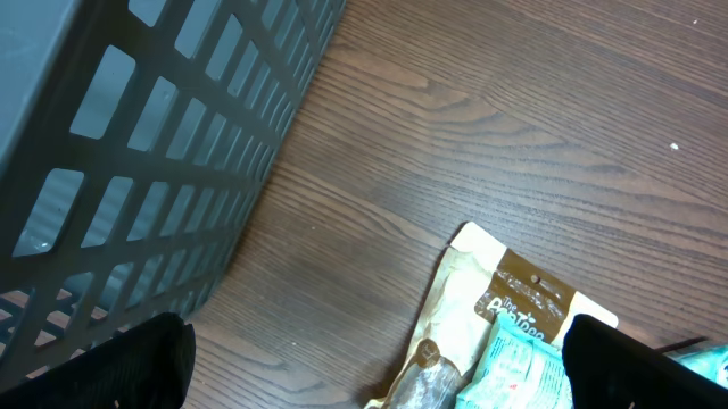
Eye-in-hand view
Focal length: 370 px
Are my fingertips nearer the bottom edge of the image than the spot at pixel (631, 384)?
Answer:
no
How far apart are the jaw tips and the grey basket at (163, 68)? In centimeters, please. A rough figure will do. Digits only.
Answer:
11
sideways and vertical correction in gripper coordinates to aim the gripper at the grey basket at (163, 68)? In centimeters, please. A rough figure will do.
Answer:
left by 7 / up by 6
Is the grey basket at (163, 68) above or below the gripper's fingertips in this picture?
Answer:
above
